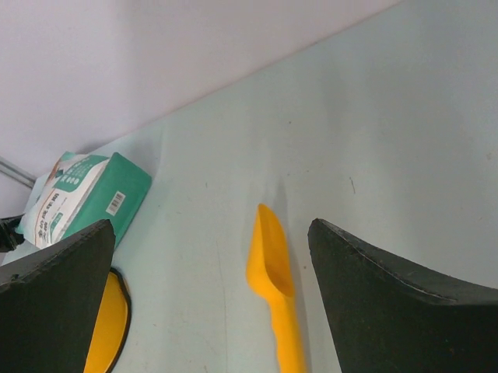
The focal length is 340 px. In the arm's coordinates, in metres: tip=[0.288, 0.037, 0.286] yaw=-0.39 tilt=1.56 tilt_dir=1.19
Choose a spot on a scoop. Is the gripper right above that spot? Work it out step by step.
Scoop: at (268, 266)
Going straight down, the gripper lands at: (362, 349)
Offset right in the picture ~ -0.066 m
Offset up in the picture ~ 0.083 m
Picture right, in the arm's axes = (cos(yaw), sin(yaw)) = (cos(-0.39), sin(-0.39)) = (0.925, -0.380)
Picture up, in the arm's axes = (-sin(yaw), cos(yaw)) = (0.380, 0.925)
Move = offset right * picture right + offset up * picture up = -0.066 * (0.925, -0.380) + 0.083 * (0.380, 0.925) = (-0.030, 0.102) m
Goal = tip + move = (0.288, 0.037) + (-0.030, 0.102) = (0.258, 0.139) m
Distance to move = sqrt((-0.030)**2 + 0.102**2) = 0.106 m
Lined up (within 0.02 m)? 0.106 >= 0.02, so no
